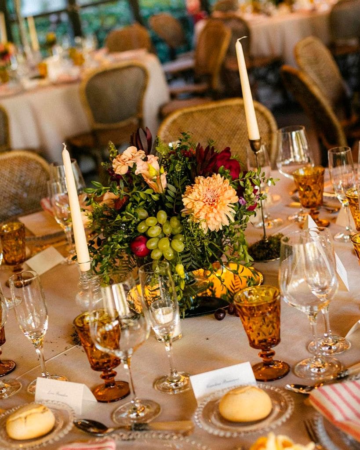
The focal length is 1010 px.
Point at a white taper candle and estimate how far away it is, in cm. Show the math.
Pixel: (76, 215)
Edges: (64, 144), (85, 270)
Apparent size = sqrt((85 - 64)^2 + (270 - 144)^2) = 128 px
Actual size: about 21.0 cm
Distance from the camera = focal length * actual size / apparent size = 1010 * 21.0 / 128 = 165.7 cm
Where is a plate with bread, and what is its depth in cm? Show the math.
Pixel: (243, 410)
Edges: (194, 417), (292, 402)
Apparent size = sqrt((292 - 194)^2 + (417 - 402)^2) = 99 px
Actual size: about 13.9 cm
Distance from the camera = focal length * actual size / apparent size = 1010 * 13.9 / 99 = 141.8 cm
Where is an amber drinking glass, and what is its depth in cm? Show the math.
Pixel: (263, 327)
Edges: (254, 286), (271, 379)
Apparent size = sqrt((271 - 254)^2 + (379 - 286)^2) = 95 px
Actual size: about 14.4 cm
Distance from the camera = focal length * actual size / apparent size = 1010 * 14.4 / 95 = 153.1 cm
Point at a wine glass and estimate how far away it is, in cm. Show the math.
Pixel: (122, 339)
Edges: (112, 284), (137, 422)
Apparent size = sqrt((137 - 112)^2 + (422 - 284)^2) = 140 px
Actual size: about 20.6 cm
Distance from the camera = focal length * actual size / apparent size = 1010 * 20.6 / 140 = 148.6 cm
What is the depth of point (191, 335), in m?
1.729
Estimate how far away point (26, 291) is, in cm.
164.0
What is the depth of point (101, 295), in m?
1.468
